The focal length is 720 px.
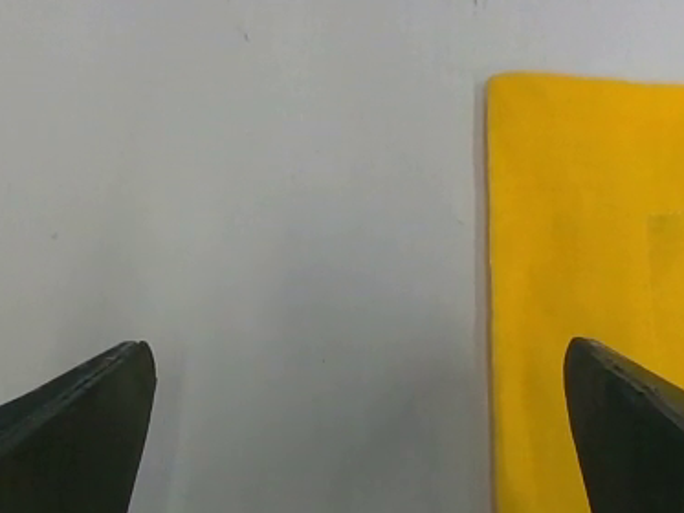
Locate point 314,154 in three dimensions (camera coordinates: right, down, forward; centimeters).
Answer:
(-0.8, -3.0, 21.2)

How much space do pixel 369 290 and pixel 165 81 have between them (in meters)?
0.094

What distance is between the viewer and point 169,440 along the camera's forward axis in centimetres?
18.0

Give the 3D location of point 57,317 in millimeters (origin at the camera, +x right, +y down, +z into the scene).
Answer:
(-77, 17, 194)

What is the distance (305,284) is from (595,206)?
85 mm

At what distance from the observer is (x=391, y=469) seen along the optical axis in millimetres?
175

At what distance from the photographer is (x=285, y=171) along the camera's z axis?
210 millimetres

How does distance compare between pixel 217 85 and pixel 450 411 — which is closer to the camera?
pixel 450 411

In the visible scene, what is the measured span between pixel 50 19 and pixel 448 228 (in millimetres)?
148

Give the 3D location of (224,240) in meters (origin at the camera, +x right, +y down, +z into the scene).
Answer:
(-0.033, -0.004, 0.202)

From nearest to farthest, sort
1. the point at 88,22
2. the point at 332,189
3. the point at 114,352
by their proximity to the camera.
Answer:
the point at 114,352
the point at 332,189
the point at 88,22

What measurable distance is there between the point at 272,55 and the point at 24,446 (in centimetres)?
16.1

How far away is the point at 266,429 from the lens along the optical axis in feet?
0.591

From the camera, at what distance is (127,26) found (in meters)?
0.234

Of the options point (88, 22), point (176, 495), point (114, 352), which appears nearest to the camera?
point (114, 352)

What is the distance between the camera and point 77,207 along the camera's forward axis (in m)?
0.207

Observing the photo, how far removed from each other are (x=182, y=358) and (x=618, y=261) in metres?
0.121

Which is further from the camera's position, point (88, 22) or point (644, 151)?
point (88, 22)

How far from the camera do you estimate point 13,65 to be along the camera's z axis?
22.9cm

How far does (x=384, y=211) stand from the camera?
204 millimetres

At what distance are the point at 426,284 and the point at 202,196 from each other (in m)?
0.069

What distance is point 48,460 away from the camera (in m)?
0.101

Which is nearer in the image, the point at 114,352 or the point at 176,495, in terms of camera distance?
the point at 114,352
